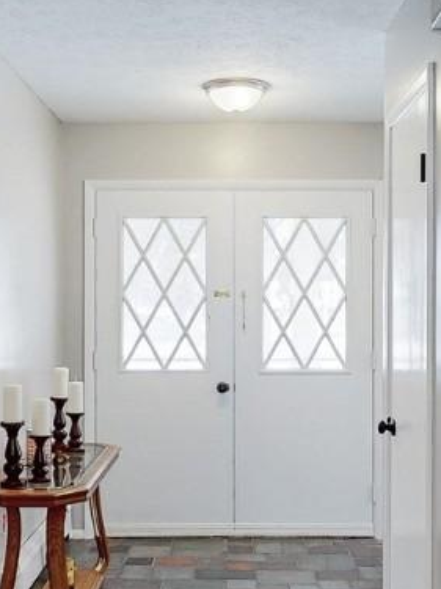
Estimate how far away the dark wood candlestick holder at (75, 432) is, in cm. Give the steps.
Edge pixels: (75, 413), (75, 451)
Actual size ≈ 18.0 cm
Size in the image = 451 - 413 = 38 px
Focal length ≈ 920 px
Distance from the camera = focal length × actual size / size in the image = 920 × 18.0 / 38 = 435.8 cm
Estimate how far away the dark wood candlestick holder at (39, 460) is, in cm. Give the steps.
Edge pixels: (39, 436), (39, 484)
Actual size ≈ 19.3 cm
Size in the image = 484 - 436 = 48 px
Distance from the camera = focal length × actual size / size in the image = 920 × 19.3 / 48 = 369.9 cm
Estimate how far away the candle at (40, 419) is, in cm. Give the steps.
Edge pixels: (40, 399), (40, 439)
Actual size ≈ 15.8 cm
Size in the image = 439 - 399 = 40 px
Distance from the camera = focal length × actual size / size in the image = 920 × 15.8 / 40 = 363.4 cm
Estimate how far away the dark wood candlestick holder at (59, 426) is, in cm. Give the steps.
Edge pixels: (58, 397), (57, 463)
Actual size ≈ 29.5 cm
Size in the image = √((58 - 57)² + (463 - 397)²) = 66 px
Distance from the camera = focal length × actual size / size in the image = 920 × 29.5 / 66 = 411.2 cm
